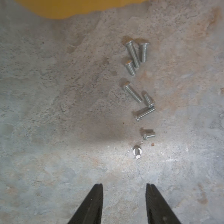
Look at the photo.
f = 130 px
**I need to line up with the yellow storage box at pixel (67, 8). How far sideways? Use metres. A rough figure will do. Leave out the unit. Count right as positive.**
-0.05

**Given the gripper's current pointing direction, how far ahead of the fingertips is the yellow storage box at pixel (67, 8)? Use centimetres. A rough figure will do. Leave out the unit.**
7

